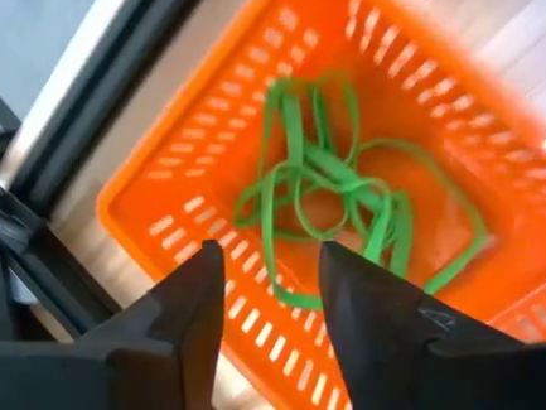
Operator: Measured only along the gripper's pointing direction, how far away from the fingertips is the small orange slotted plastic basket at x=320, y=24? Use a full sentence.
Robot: Along where the gripper points, the separation between its tips and the small orange slotted plastic basket at x=320, y=24 is 2.2 inches.
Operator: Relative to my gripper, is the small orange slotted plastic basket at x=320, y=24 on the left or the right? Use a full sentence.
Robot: The small orange slotted plastic basket at x=320, y=24 is positioned to the gripper's right.
